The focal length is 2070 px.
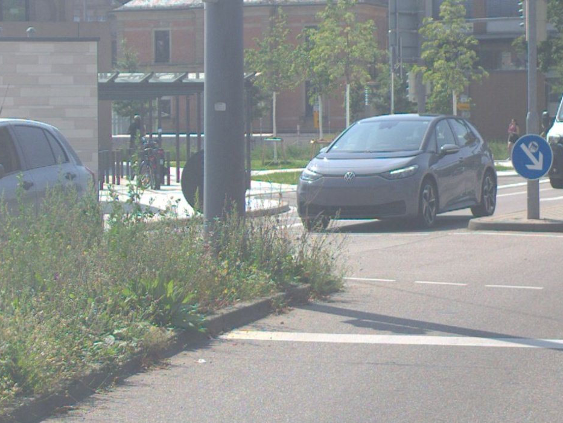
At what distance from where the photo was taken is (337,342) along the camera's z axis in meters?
13.8

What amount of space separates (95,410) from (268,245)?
6606 mm

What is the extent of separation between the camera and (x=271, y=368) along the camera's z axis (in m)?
12.3

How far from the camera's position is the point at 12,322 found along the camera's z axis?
10.4 meters

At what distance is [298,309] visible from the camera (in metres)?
15.7

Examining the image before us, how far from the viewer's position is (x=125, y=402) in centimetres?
1084

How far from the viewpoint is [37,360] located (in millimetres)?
10425

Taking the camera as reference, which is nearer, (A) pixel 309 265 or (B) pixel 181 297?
(B) pixel 181 297

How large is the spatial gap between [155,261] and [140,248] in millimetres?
180

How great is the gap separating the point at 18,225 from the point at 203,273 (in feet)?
4.44

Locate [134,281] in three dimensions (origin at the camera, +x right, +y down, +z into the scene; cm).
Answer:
(-95, 45, 1334)

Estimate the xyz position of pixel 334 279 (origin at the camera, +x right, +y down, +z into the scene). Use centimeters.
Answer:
(43, 55, 1685)

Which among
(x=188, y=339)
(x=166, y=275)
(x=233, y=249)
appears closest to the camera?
(x=188, y=339)

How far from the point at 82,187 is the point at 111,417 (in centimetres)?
567

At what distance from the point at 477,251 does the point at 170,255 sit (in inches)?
355

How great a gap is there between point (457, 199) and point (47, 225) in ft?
49.6

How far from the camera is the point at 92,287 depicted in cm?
1229

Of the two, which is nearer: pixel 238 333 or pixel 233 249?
pixel 238 333

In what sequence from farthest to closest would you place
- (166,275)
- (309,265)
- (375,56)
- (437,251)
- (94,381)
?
(375,56) → (437,251) → (309,265) → (166,275) → (94,381)

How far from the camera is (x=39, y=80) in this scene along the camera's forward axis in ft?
115

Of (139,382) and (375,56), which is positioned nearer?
(139,382)

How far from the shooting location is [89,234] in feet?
47.5

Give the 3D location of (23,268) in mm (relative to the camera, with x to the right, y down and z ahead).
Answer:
(-1640, 355, 13169)
